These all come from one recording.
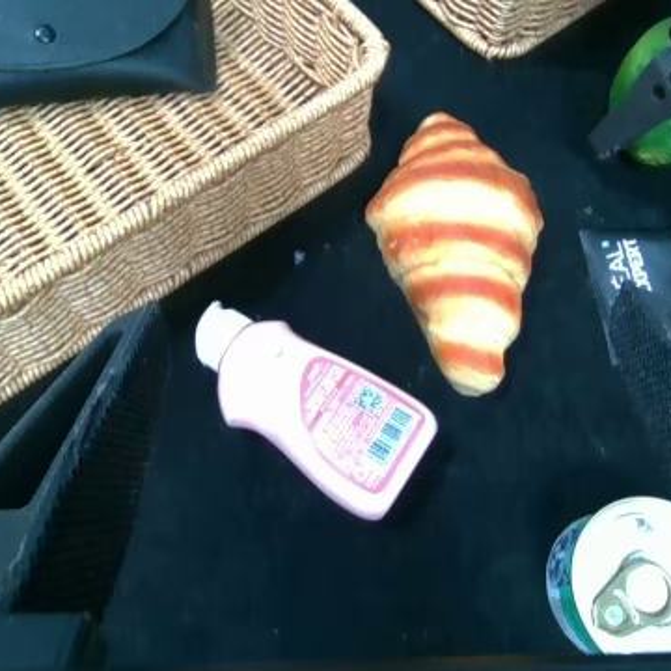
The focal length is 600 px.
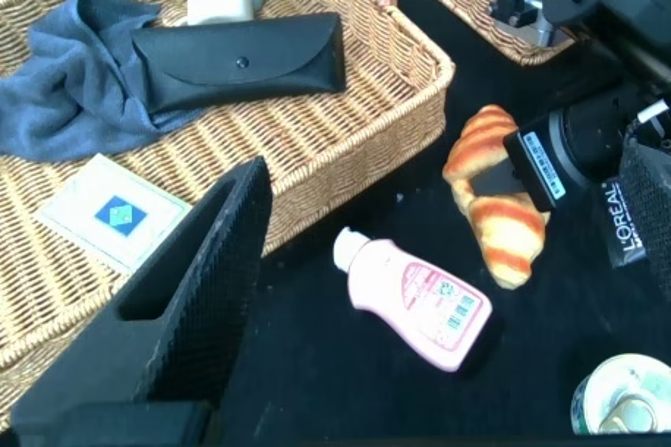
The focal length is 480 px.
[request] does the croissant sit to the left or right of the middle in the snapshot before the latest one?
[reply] Right.
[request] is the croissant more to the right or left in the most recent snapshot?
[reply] Right.
